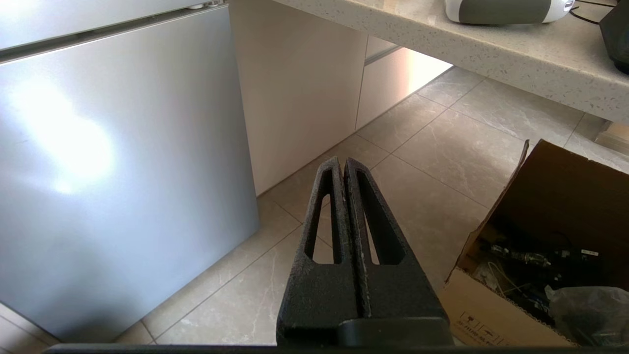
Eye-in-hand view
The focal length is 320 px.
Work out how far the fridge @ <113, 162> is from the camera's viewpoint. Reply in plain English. Looks like 24.8 inches.
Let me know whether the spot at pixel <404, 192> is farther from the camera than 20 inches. Yes.
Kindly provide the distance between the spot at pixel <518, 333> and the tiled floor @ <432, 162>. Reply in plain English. That's roughly 33.7 inches.
